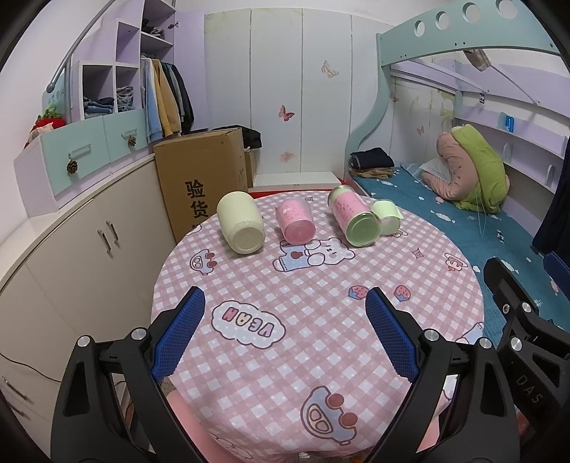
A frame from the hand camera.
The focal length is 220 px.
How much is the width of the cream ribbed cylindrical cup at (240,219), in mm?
70 mm
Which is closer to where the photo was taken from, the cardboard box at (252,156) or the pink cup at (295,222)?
The pink cup
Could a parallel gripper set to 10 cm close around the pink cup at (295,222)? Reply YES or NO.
YES
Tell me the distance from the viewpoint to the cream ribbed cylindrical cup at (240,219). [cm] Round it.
34 cm
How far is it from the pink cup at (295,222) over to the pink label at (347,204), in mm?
101 mm
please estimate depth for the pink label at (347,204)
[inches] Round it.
15 in
